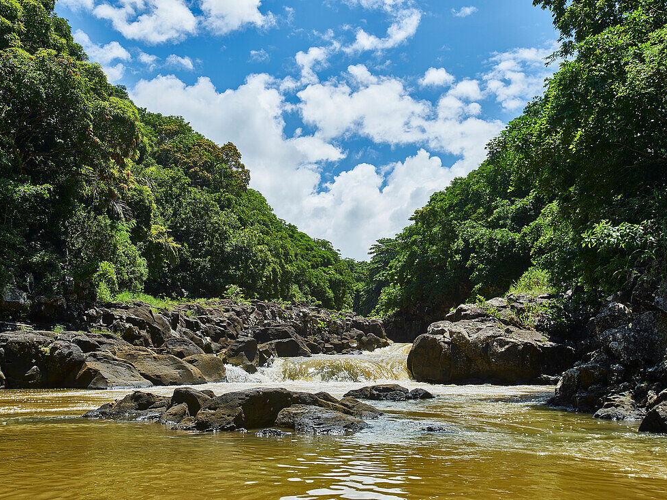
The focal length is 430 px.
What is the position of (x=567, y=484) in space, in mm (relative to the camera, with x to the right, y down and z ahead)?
(1905, 1916, 3550)

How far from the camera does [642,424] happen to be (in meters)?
6.56

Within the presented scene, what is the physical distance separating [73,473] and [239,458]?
146 centimetres

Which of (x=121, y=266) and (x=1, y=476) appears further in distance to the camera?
(x=121, y=266)

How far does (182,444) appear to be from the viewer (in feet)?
16.8

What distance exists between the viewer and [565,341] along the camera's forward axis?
1519 cm

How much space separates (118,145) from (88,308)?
9165mm

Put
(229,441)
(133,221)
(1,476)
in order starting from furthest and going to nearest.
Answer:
(133,221), (229,441), (1,476)

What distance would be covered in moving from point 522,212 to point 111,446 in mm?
25214

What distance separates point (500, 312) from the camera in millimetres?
17438

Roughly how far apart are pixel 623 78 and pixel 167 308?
934 inches

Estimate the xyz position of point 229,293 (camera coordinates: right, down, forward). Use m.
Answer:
(-9.11, 3.78, 37.56)

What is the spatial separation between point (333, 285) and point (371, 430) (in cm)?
7012

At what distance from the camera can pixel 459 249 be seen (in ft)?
101

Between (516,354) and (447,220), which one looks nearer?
(516,354)

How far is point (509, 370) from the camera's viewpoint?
15.1m

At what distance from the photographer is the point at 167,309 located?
23797 millimetres

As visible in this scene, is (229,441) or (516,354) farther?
(516,354)

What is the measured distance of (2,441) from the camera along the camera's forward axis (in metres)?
5.00

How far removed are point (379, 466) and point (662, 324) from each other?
775 cm

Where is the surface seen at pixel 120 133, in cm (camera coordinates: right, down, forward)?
(-1073, -584, 2157)

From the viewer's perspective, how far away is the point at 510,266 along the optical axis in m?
24.9

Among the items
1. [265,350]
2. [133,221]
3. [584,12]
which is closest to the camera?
[584,12]
